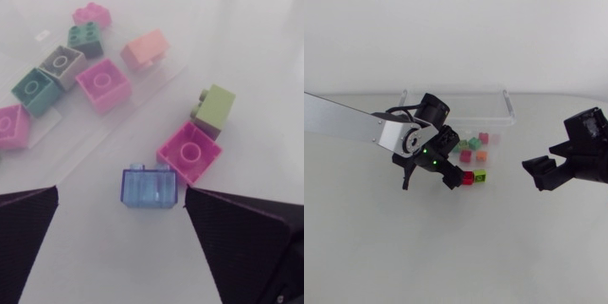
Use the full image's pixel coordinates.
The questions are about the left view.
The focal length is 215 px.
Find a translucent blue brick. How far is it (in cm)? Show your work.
Pixel: (149, 188)
Opposite edges: (121, 187), (177, 187)
Span in the image = 177 - 121 = 56 px
True span ~ 3.1 cm
Distance = focal length * true span / span in the image = 215 * 3.1 / 56 = 11.9 cm
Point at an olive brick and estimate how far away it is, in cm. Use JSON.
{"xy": [214, 106], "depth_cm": 12.9}
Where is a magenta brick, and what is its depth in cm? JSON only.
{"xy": [188, 152], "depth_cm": 13.3}
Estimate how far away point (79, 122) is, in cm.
17.4
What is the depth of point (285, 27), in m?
0.192
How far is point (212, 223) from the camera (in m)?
0.077
